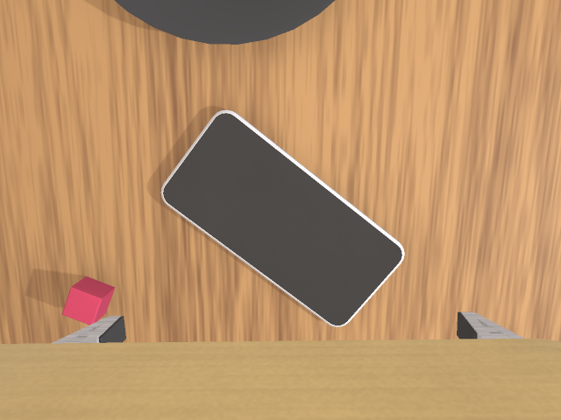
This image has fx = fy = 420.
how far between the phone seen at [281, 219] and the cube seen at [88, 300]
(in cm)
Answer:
approximately 14.1 cm
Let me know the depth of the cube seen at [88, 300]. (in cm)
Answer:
approximately 29.3 cm
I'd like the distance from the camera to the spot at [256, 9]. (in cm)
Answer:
approximately 25.5 cm
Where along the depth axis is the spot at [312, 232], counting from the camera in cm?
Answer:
approximately 28.7 cm
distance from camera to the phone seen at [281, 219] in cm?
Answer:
approximately 28.6 cm
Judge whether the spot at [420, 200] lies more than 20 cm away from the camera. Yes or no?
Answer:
yes
